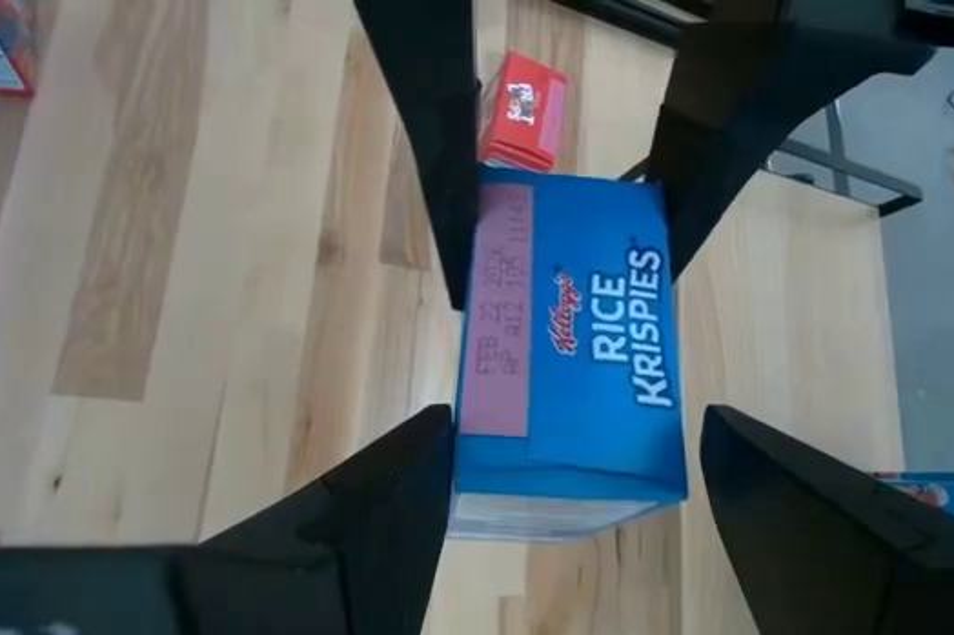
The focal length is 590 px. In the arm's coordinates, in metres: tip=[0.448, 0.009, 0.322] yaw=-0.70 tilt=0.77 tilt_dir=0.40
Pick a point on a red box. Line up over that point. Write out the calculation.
Red box: pixel (525, 97)
Going straight down, the gripper lands at: (583, 431)
Error right in the picture ≈ 0.069 m (measured in the arm's xy plane; from this camera angle, the point appears left of the landing spot)
Error up in the picture ≈ 0.239 m
Picture right, in the arm's axes = (cos(yaw), sin(yaw)) = (cos(-0.70), sin(-0.70)) = (0.765, -0.644)
Picture up, in the arm's axes = (-sin(yaw), cos(yaw)) = (0.644, 0.765)
Move = error right * picture right + error up * picture up = 0.069 * (0.765, -0.644) + 0.239 * (0.644, 0.765) = (0.207, 0.138) m
Target = tip + move = (0.448, 0.009) + (0.207, 0.138) = (0.655, 0.147) m
Distance to move = sqrt(0.207^2 + 0.138^2) = 0.249 m
Lined up before moving (within 0.02 m)? 0.249 >= 0.02, so no
